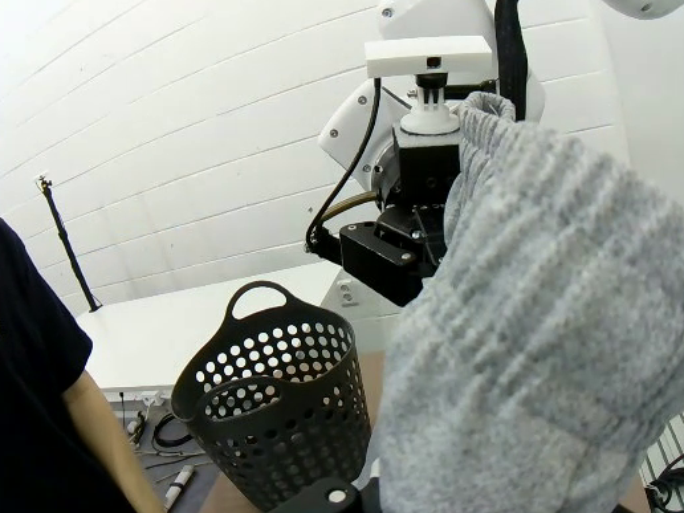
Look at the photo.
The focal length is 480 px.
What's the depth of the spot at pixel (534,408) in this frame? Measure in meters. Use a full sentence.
The spot at pixel (534,408) lies at roughly 0.064m from the camera.
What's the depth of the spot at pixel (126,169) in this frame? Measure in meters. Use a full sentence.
The spot at pixel (126,169) lies at roughly 1.840m from the camera.
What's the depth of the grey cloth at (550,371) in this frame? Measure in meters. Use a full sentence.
The grey cloth at (550,371) lies at roughly 0.063m from the camera.
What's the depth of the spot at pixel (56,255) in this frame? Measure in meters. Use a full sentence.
The spot at pixel (56,255) lies at roughly 2.087m from the camera.
